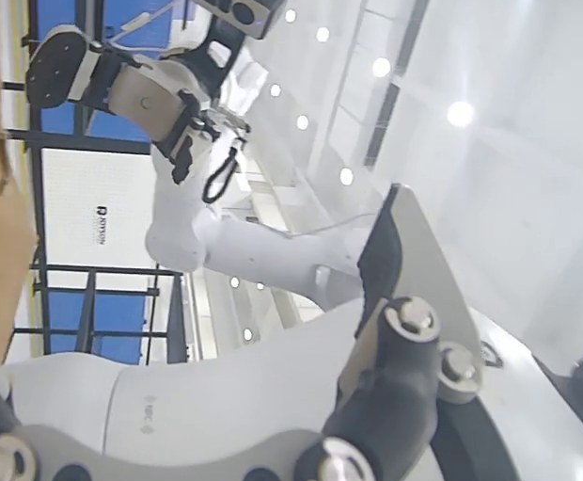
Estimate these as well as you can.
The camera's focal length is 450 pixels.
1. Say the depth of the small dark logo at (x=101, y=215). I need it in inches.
About 137.4 inches.
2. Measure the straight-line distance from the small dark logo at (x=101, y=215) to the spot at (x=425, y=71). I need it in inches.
Somewhere around 146.7 inches.
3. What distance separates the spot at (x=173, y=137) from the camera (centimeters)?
31.4 centimeters from the camera.
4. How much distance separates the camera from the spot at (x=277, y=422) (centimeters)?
Approximately 43.7 centimeters.
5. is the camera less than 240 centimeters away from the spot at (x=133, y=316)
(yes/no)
No
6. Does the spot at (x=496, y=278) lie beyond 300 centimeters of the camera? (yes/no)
Yes
